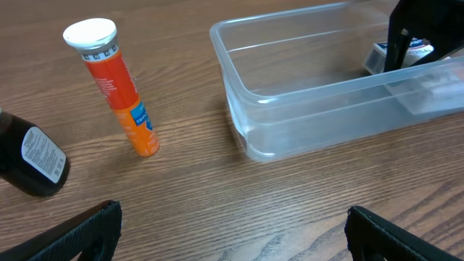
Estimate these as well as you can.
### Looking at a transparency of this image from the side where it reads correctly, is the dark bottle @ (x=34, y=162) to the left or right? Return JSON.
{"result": "left"}

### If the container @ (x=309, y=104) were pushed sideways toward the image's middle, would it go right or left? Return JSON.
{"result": "left"}

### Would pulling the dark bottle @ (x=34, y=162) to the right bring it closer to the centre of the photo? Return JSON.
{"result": "yes"}

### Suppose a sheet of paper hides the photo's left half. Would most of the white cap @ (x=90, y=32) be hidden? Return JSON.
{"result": "yes"}

